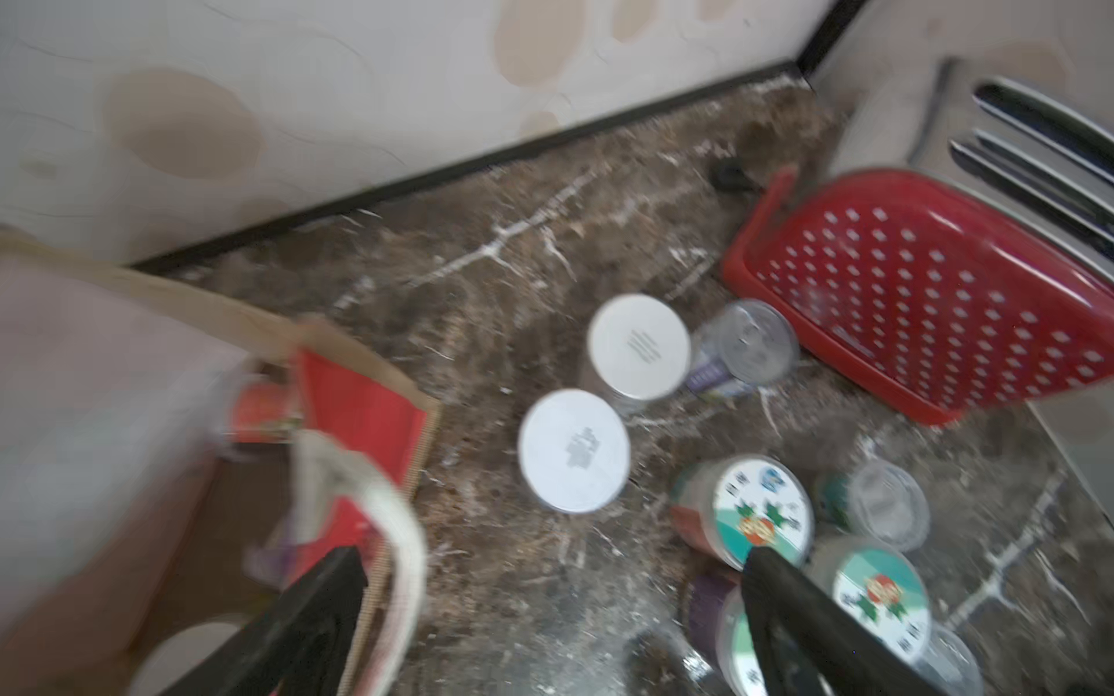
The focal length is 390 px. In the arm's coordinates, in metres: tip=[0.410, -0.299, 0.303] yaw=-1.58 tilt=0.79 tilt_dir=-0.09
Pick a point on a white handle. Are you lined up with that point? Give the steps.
White handle: at (322, 460)
Where the gripper would land, going straight down: (527, 507)
Offset right in the picture ≈ -0.082 m
Offset up in the picture ≈ 0.027 m
Picture right, in the arm's axes = (cos(yaw), sin(yaw)) = (cos(-1.58), sin(-1.58)) = (-0.009, -1.000)
Picture up, in the arm's axes = (-sin(yaw), cos(yaw)) = (1.000, -0.009)
Move = offset right × picture right + offset up × picture up = -0.082 × (-0.009, -1.000) + 0.027 × (1.000, -0.009) = (0.028, 0.082) m
New position = tip + move = (0.410, -0.299) + (0.028, 0.082) = (0.438, -0.217) m
Distance to move = √(0.028² + 0.082²) = 0.087 m
Lined up (within 0.02 m)? 0.087 ≥ 0.02, so no
